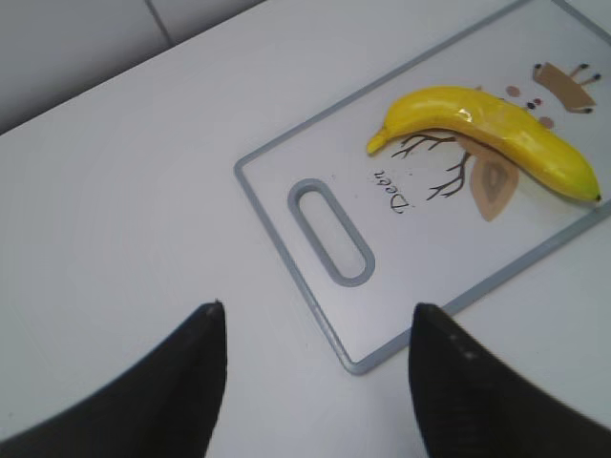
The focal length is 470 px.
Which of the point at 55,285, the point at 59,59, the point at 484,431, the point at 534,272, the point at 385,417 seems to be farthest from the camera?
the point at 59,59

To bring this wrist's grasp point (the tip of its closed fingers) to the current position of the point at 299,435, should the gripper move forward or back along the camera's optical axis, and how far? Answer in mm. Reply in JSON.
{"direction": "forward", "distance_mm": 223}

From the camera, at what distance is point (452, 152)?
0.415 meters

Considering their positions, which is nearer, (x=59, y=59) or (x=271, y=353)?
(x=271, y=353)

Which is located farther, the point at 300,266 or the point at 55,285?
the point at 55,285

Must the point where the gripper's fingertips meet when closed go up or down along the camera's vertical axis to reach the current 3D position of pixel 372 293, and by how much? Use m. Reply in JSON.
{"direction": "down", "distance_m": 0.030}

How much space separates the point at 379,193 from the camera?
410 millimetres

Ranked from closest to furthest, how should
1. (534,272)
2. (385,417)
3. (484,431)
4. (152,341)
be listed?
1. (484,431)
2. (385,417)
3. (534,272)
4. (152,341)

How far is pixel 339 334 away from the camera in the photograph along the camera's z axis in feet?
1.195

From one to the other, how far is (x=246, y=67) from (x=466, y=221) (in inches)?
11.22

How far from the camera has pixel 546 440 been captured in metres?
0.065

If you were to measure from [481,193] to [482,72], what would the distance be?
13.0cm

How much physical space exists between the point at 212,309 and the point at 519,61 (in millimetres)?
434

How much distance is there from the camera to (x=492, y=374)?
0.279 ft

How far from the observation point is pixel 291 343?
0.373 meters

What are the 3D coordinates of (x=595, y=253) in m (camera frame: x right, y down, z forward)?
(0.219, 0.029, 0.361)

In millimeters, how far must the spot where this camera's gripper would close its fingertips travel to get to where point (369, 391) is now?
252

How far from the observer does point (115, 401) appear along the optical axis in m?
0.075

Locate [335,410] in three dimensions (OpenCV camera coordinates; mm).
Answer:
(20, 144, 346)

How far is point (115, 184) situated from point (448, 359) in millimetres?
444

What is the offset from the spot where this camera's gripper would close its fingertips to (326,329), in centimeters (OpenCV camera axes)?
(1.2, 5.7, 24.7)

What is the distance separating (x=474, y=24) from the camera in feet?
1.556

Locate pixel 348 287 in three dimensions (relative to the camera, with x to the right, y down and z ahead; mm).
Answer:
(33, 58, 379)

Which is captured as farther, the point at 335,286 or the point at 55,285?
the point at 55,285

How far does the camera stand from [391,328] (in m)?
0.359

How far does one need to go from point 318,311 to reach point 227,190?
0.490 ft

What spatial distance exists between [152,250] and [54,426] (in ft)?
1.249
